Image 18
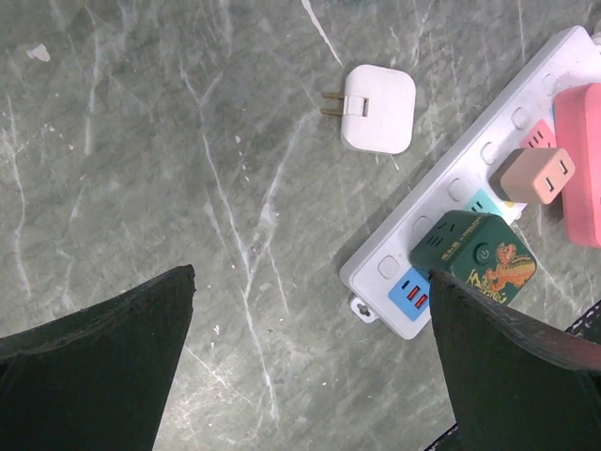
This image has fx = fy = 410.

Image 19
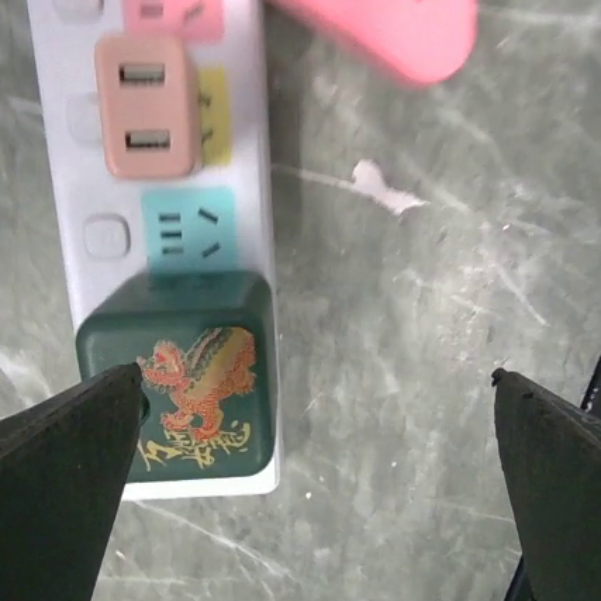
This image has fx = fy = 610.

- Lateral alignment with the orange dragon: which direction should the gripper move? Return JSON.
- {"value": "left"}
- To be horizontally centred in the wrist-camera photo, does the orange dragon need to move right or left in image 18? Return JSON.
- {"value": "left"}
